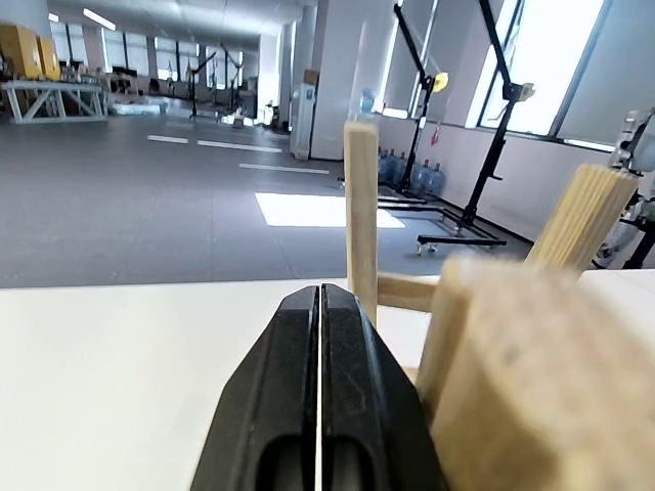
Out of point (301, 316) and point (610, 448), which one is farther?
point (301, 316)

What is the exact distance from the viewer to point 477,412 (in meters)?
0.074

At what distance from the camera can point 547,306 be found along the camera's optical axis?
0.073 metres

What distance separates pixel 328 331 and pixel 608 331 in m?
0.058

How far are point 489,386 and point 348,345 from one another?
3.3 cm

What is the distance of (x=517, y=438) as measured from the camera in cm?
6.1

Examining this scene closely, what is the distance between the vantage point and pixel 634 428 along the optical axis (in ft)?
0.157

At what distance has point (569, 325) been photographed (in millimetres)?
67

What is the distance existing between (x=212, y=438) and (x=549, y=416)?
60 millimetres

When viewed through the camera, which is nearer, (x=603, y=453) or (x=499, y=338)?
(x=603, y=453)

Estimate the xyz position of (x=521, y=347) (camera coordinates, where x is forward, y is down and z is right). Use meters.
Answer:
(0.067, 0.017, 0.042)

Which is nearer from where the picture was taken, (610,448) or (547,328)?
(610,448)

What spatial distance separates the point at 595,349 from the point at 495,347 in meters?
0.018

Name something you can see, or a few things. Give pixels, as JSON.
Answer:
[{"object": "leaning leg", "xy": [582, 218]}]

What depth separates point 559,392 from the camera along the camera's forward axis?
57mm

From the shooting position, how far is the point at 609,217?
6.87 inches

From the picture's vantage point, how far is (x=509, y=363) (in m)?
0.067

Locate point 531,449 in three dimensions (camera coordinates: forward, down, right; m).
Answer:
(0.058, 0.034, 0.038)
